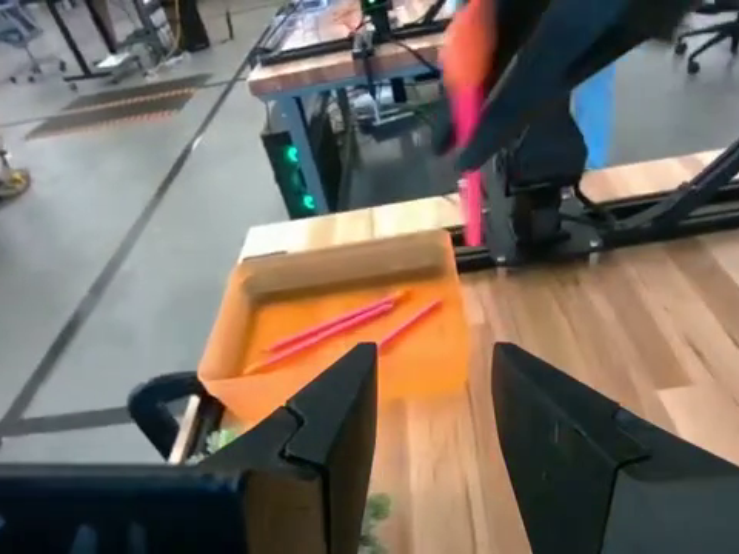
The distance between the lens and the orange bin located at <271, 333> is 0.59 m.
The distance between the lens and point <103, 79> is 5.67 m.
The distance between the lens and point <30, 320> is 2.39 m.
The distance between the lens and point <122, 45> is 5.71 m.
The distance between the lens and point <362, 197> is 2.45 m.
The distance between the lens and point <539, 453> is 0.08 m.
Between point <122, 45> and the orange bin located at <271, 333>, the distance is 6.34 m.
Point <96, 397> has a depth from the camera of 1.87 m.
